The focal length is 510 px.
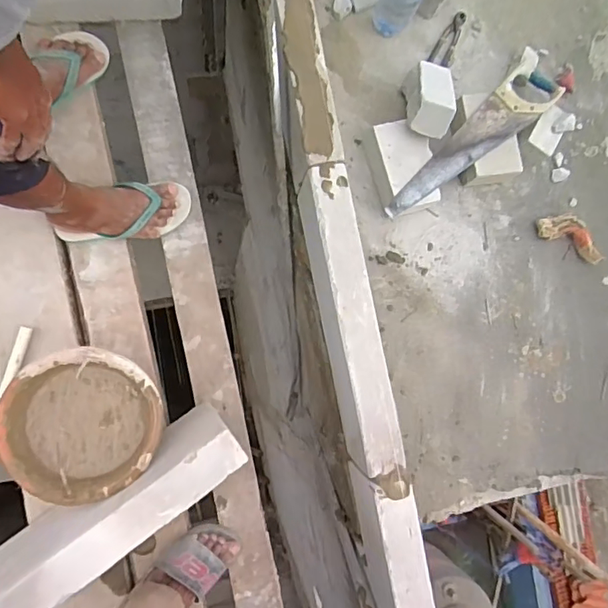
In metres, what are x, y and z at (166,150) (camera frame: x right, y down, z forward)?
(-0.296, -0.331, 1.101)

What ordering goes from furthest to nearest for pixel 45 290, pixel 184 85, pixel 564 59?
pixel 184 85
pixel 564 59
pixel 45 290

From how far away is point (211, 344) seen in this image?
108.2 cm

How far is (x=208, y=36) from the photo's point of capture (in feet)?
7.093

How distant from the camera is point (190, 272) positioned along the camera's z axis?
106.6 centimetres

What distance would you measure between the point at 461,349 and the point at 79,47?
3.457 ft

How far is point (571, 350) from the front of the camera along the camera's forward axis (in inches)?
49.58

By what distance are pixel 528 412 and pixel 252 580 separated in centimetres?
74.6

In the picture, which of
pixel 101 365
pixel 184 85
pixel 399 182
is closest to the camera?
pixel 101 365

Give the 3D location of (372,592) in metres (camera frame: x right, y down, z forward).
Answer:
(0.147, 0.622, 1.099)

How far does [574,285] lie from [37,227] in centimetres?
124.2

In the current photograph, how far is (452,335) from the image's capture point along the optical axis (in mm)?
1211

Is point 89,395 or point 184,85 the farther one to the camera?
point 184,85

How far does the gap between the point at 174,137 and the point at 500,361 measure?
0.910 m

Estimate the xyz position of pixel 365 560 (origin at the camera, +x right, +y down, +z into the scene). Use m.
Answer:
(0.136, 0.570, 1.136)

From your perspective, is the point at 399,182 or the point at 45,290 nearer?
the point at 45,290

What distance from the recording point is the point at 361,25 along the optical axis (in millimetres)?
1251

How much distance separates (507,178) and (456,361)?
0.465m

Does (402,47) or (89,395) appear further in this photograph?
(402,47)

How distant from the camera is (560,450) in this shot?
124.8 centimetres

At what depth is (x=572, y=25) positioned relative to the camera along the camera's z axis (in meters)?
1.344

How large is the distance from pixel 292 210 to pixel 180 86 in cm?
156.6

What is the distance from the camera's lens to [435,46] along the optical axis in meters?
1.277
